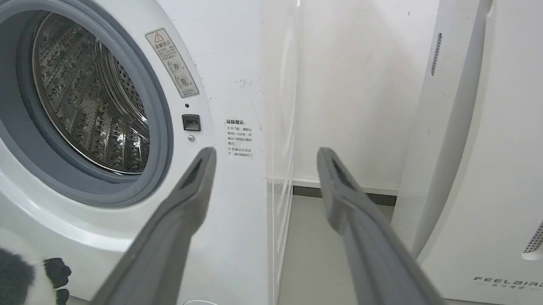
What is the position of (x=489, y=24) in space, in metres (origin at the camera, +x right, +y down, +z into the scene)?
(0.307, -0.180, 0.352)

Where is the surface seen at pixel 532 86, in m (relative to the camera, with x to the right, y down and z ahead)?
(0.368, -0.093, 0.353)

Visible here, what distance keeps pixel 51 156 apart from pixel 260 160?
43.0 centimetres

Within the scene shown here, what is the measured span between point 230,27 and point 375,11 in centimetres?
56.1

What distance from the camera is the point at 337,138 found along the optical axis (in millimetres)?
834

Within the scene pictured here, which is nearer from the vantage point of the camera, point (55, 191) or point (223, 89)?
point (223, 89)

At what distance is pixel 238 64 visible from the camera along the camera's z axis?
0.259 m

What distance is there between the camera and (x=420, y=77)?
2.289 ft

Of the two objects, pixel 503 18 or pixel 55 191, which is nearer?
pixel 503 18

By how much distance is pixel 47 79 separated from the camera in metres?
0.458

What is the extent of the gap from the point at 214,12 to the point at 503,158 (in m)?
0.479

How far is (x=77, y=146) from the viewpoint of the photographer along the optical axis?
514 millimetres

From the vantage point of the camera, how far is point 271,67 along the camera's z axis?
11.55 inches

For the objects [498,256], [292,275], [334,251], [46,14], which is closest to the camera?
[46,14]

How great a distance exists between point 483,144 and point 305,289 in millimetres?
493

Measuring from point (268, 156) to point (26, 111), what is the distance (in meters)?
0.469

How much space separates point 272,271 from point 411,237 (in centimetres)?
34.9

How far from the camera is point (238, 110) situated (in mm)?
283

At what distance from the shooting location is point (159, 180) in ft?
1.257

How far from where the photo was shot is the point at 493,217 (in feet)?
1.522

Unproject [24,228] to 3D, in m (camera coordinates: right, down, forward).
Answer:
(-0.495, 0.155, 0.486)

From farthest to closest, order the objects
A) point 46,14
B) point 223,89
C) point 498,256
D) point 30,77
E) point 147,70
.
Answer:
point 498,256 → point 30,77 → point 46,14 → point 147,70 → point 223,89

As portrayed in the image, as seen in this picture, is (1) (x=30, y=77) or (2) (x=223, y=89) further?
(1) (x=30, y=77)
